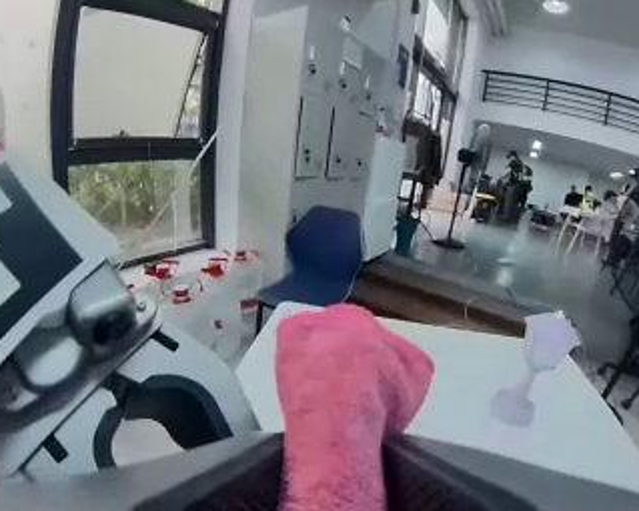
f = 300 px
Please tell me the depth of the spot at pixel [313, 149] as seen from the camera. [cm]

168 centimeters.

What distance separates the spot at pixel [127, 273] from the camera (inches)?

60 inches.

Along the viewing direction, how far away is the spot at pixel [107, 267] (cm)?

11 centimeters.

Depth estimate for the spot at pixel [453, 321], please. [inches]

79 inches.

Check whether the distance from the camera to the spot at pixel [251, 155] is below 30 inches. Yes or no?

No.

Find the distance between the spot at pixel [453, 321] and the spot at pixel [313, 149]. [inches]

59 inches.

